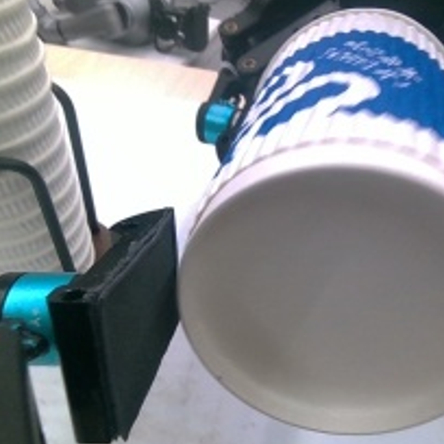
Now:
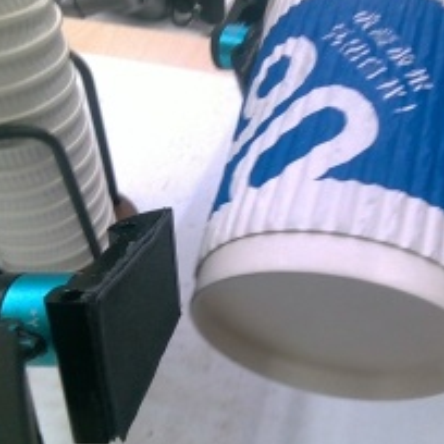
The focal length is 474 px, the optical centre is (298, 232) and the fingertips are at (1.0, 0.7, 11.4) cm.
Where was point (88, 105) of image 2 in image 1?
[69, 136]
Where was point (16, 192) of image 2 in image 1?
out of view
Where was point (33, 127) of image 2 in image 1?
[13, 159]
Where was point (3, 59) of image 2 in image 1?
out of view
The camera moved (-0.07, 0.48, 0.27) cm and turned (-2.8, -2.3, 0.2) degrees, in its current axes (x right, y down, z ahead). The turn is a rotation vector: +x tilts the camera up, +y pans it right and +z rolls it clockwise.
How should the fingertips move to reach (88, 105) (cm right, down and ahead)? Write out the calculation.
Same point in image 1: (69, 136)
Lens distortion: small
Without the rotation = (69, 136) rotated by (2.8, 2.3, -0.2) degrees = (89, 114)
Shift in y = 114 - 105 = 9 px, too small to triangulate
Estimated depth ≈ 29.1 cm
Right of the camera = (x - centre x) × depth / focal length = (88 - 298) × 29.1 / 474 = -12.9 cm
Down from the camera = (y - centre y) × depth / focal length = (105 - 232) × 29.1 / 474 = -7.8 cm
From the fingertips = (right, down, depth) - fingertips = (-12.9, -7.8, 29.1) - (1.0, 0.7, 11.4) = (-13.9, -8.5, 17.7) cm
Between the fingers? no
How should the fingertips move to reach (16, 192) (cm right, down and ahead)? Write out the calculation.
Same point in image 1: out of view, so can't triangulate
Estimated depth ≈ 24.7 cm
Right of the camera = (x - centre x) × depth / focal length = (16 - 298) × 24.7 / 474 = -14.7 cm
Down from the camera = (y - centre y) × depth / focal length = (192 - 232) × 24.7 / 474 = -2.1 cm
From the fingertips = (right, down, depth) - fingertips = (-14.7, -2.1, 24.7) - (1.0, 0.7, 11.4) = (-15.7, -2.8, 13.3) cm
Between the fingers? no
